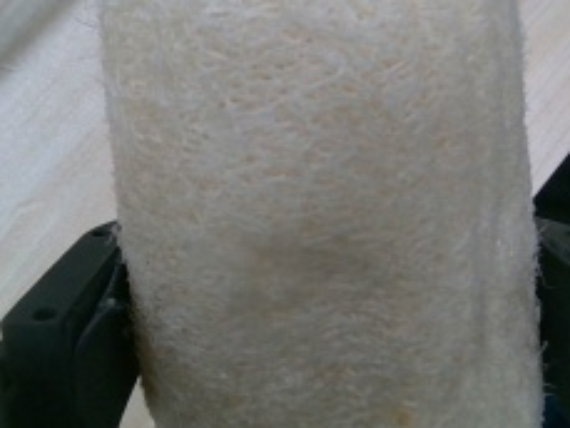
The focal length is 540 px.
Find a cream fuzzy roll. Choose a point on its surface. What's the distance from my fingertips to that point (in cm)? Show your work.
Where the fingertips would meet: pixel (325, 252), depth ≈ 11.4 cm
Cream fuzzy roll: pixel (312, 48), depth ≈ 5.9 cm
Forward = object depth - fingertip depth = 5.9 - 11.4 = -5.5 cm
Right of the fingertips ≈ -0.6 cm
Down from the fingertips ≈ -2.6 cm
Total distance = sqrt(forward^2 + right^2 + down^2) = sqrt((-5.5)^2 + (-0.6)^2 + (-2.6)^2) = 6.1 cm
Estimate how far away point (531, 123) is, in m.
0.217
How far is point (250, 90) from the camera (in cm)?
6.1
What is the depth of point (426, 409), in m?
0.070
